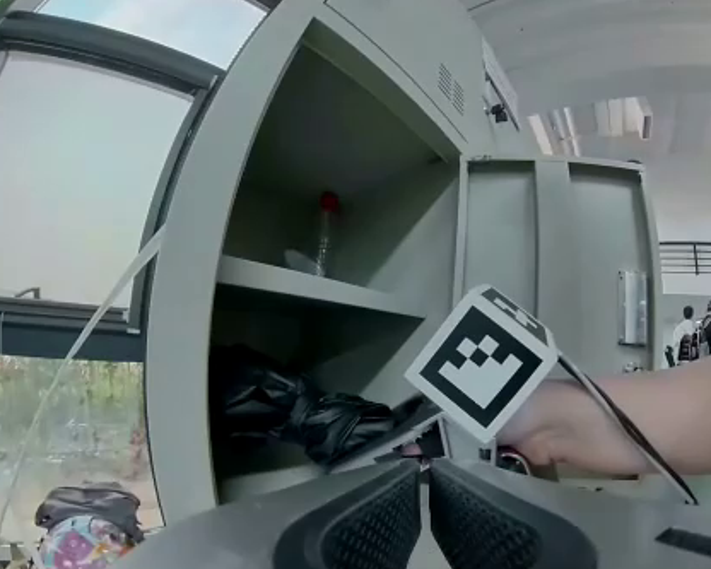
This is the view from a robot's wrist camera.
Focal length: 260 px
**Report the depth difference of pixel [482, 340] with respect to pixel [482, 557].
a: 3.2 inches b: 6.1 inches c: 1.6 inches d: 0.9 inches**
a

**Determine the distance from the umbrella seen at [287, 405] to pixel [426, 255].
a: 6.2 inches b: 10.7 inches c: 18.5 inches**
b

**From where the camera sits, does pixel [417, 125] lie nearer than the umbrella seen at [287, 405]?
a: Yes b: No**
b

